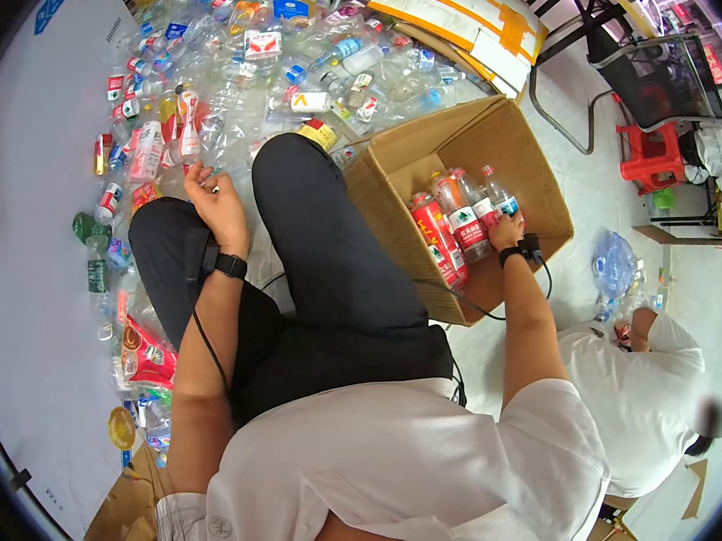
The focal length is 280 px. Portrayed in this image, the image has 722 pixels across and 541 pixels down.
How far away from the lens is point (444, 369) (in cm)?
37.9

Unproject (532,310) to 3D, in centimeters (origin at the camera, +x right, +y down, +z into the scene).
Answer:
(24.8, 6.1, 34.6)

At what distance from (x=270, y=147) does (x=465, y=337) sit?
2.853 feet

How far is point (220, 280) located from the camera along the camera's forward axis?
1.029ft

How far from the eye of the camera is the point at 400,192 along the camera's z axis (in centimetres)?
81.7

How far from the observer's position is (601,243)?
1050 millimetres

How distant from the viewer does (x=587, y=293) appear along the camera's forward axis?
1.069m

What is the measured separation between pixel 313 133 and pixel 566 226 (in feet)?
2.272

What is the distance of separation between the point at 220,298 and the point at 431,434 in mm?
275

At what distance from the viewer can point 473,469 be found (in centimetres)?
14.6

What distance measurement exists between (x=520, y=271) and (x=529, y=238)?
0.089 metres

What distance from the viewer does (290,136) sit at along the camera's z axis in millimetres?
369

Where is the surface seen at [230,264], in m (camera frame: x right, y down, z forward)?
(-0.165, -0.007, 0.323)

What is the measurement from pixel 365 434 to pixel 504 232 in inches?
19.49

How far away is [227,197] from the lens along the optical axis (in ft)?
1.038

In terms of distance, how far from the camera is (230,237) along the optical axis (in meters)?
0.320

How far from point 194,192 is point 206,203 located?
1.10 inches

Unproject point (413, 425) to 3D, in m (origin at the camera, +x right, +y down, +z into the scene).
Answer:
(0.039, 0.119, 0.186)
